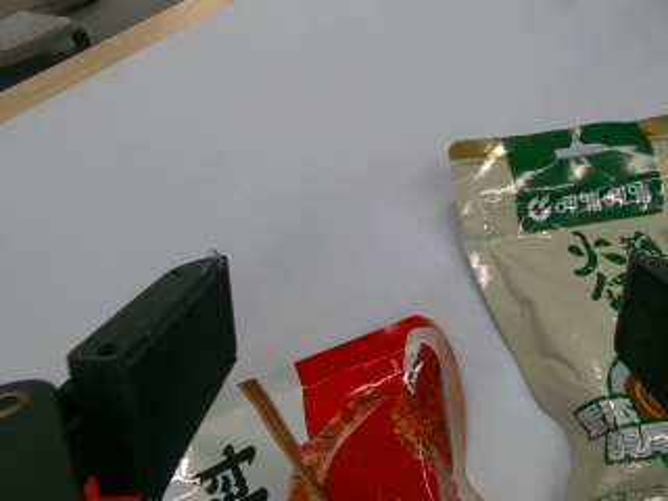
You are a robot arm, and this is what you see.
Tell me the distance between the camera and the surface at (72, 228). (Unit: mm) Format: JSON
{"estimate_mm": 268}
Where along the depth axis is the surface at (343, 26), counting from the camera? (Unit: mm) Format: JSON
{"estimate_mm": 345}
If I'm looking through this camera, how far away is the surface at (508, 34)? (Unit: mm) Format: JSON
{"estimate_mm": 305}
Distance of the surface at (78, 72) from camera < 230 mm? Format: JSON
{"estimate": false}
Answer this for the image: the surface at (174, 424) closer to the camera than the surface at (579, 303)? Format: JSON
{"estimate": true}
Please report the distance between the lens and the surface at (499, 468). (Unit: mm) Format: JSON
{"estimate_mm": 156}
